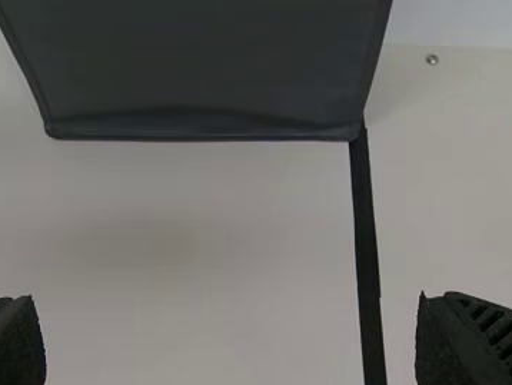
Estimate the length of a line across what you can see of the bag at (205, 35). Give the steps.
Real size ≈ 29.0 cm
Edge pixels: (5, 35), (382, 35)
Size in the image = 382 - 5 = 377 px
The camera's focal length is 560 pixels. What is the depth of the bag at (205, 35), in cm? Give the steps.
Distance = focal length * real size / size in the image = 560 * 29.0 / 377 = 43.1 cm
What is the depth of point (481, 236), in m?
0.503
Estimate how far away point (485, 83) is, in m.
0.580
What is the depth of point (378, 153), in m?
0.535
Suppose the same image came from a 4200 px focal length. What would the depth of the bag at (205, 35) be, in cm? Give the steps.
Distance = focal length * real size / size in the image = 4200 * 29.0 / 377 = 323.1 cm
